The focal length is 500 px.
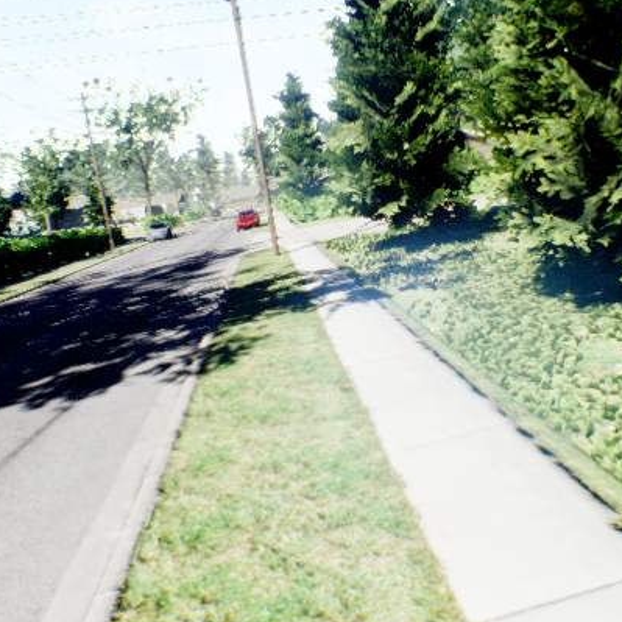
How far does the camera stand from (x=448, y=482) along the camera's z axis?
12.7 ft

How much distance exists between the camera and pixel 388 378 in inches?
235

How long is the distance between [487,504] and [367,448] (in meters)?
1.23

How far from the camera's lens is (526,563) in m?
3.01

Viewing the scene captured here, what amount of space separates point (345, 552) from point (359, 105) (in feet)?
46.5

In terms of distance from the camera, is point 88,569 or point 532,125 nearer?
point 88,569

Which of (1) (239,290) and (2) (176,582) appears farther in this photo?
(1) (239,290)

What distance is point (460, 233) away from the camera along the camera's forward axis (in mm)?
18008

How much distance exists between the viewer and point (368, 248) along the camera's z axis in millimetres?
17828

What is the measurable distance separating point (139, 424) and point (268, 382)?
61.3 inches

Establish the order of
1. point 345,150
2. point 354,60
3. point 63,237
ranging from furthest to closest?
point 63,237, point 345,150, point 354,60

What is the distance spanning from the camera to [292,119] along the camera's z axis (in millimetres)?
39878

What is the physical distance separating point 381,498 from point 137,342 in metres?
7.54

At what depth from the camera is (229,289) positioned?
13.8 meters

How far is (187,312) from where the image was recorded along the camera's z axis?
1230 cm

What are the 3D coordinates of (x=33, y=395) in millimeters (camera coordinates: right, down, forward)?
(-4120, 1180, 8157)

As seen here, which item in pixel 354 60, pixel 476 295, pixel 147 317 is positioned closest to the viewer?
pixel 476 295

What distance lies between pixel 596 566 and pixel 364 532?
4.58ft

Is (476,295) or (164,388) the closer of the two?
(164,388)

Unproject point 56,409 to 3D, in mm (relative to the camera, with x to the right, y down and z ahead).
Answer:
(-3405, 1257, 7371)

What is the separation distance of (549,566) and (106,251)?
42.3 meters

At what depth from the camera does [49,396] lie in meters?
7.95

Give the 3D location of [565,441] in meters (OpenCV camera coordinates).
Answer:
(2.06, 1.03, 4.05)
